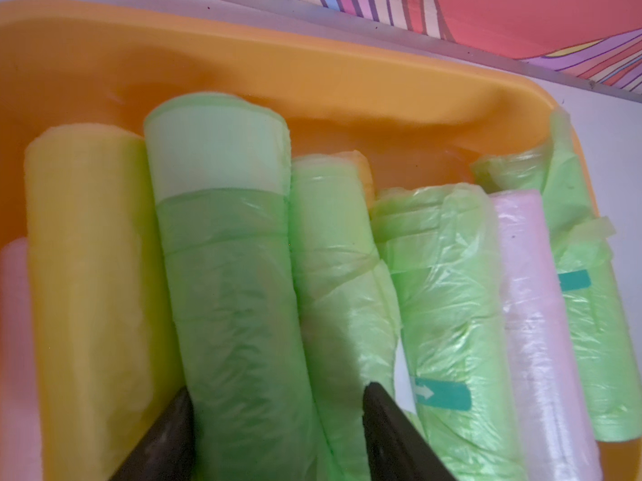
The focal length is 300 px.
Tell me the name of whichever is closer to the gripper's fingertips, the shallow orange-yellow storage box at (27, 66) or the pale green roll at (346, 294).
the pale green roll

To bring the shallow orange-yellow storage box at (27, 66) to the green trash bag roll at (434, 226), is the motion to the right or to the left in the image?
right

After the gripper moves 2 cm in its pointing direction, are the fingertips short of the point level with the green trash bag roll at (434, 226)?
yes

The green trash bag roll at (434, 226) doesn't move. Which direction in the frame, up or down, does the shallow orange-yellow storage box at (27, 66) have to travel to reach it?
down

